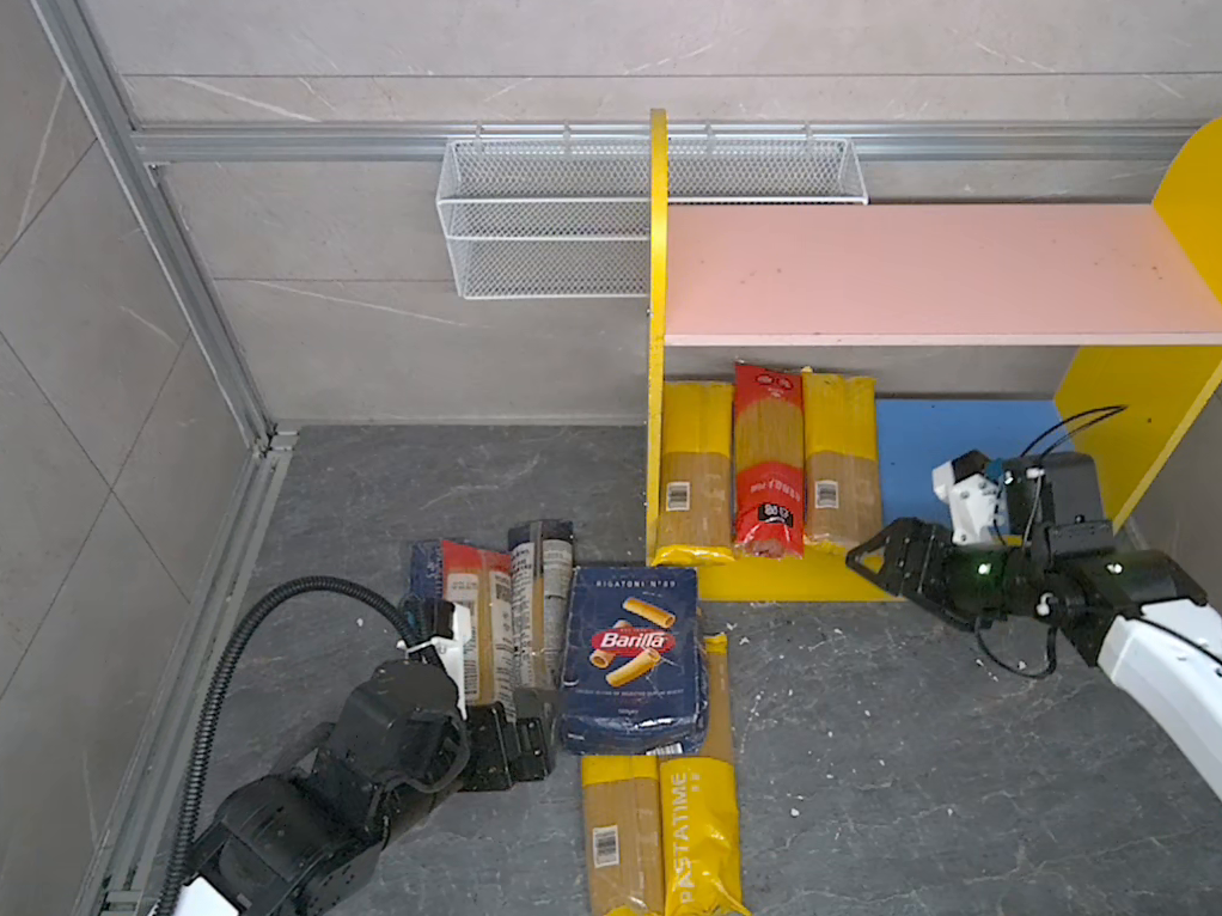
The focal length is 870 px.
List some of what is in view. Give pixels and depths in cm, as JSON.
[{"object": "yellow spaghetti pack top", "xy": [696, 421], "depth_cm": 100.0}]
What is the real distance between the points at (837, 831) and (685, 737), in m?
0.179
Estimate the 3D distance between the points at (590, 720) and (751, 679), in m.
0.221
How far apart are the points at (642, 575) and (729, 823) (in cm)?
27.6
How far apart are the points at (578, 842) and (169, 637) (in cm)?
57.8
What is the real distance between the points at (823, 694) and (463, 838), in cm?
41.2
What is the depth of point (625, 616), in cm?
94.6
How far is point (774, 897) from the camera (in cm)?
83.8
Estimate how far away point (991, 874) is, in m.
0.849
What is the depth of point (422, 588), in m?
1.016
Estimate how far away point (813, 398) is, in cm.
103.1
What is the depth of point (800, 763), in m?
0.925
